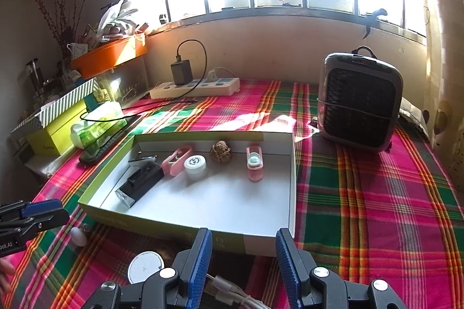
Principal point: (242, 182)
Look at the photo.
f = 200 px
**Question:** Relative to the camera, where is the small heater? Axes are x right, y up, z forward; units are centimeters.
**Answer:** (15.0, 10.6, 21.3)

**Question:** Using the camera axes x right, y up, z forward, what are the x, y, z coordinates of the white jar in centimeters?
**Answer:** (-5.5, 1.8, 23.5)

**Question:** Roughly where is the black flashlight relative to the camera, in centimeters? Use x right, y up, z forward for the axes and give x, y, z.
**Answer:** (-12.4, 0.2, 22.8)

